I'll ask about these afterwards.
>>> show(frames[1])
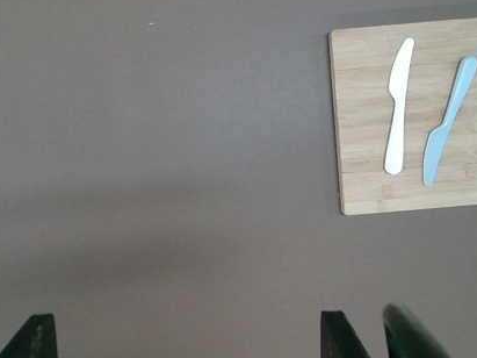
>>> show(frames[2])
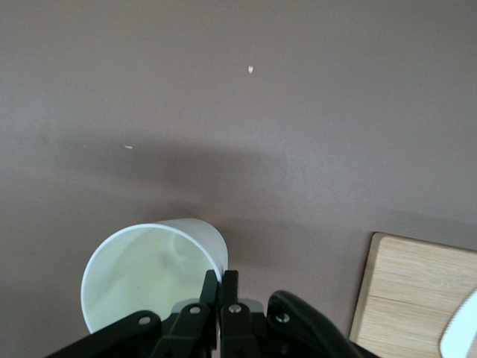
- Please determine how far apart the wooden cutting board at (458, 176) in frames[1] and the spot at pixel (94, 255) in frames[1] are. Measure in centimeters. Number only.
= 48.6
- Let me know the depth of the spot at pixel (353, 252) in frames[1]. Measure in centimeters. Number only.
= 60.8
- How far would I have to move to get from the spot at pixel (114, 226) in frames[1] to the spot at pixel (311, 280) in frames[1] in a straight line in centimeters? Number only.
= 27.2
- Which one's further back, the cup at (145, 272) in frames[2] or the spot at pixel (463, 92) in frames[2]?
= spot at pixel (463, 92) in frames[2]
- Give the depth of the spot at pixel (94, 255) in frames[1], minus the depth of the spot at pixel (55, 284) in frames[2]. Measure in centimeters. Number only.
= 33.9
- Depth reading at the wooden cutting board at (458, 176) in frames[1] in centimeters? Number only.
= 59.1
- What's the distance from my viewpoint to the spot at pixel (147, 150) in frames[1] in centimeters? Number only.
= 58.4
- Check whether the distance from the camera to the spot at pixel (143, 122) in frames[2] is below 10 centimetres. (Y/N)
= N
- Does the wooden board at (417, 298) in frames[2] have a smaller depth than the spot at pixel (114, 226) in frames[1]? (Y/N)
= Y
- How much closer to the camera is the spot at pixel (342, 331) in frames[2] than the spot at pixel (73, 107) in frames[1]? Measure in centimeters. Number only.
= 31.9
